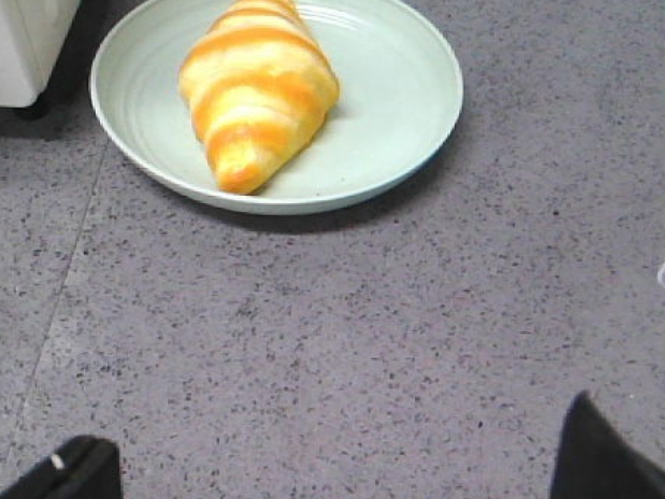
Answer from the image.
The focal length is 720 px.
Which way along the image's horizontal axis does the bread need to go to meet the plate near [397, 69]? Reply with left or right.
Right.
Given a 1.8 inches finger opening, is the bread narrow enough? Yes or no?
No.
